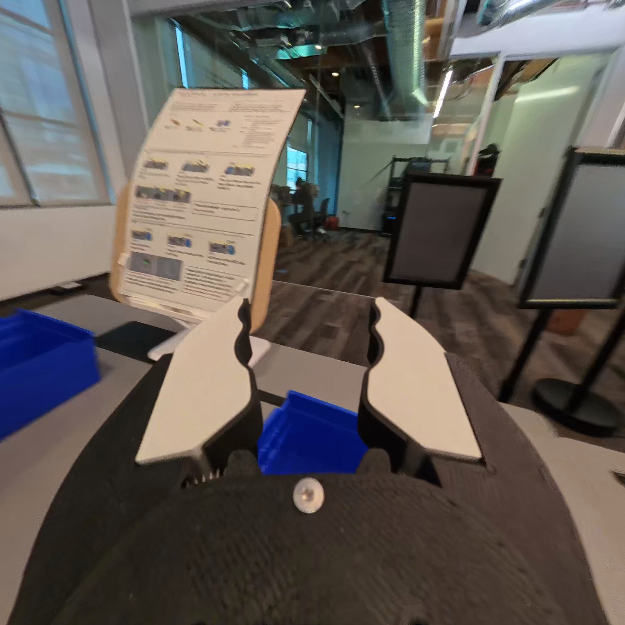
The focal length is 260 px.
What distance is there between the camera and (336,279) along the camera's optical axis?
3401 millimetres

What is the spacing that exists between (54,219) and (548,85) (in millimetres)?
5406

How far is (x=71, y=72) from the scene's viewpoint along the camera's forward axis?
247.1 centimetres

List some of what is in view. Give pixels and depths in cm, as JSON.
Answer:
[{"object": "mat", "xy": [131, 338], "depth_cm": 62.9}, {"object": "stand", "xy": [261, 350], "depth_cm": 60.7}]

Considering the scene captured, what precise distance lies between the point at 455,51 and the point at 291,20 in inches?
70.02

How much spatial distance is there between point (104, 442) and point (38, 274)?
3.47m

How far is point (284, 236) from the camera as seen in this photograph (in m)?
4.88

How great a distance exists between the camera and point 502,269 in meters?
3.68

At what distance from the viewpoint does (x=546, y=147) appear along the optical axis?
3047mm

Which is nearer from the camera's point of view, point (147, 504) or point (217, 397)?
point (147, 504)

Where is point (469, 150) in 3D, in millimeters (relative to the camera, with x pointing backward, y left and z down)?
(-3211, -1924, -1983)

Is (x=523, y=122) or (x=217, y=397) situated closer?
(x=217, y=397)

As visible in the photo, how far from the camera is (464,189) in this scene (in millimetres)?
688

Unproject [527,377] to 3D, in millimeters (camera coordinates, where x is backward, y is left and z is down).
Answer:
(-1741, -1428, 433)

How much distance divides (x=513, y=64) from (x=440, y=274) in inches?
171.45

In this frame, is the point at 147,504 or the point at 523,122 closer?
the point at 147,504

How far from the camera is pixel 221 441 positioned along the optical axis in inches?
2.57

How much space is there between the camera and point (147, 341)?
0.62m
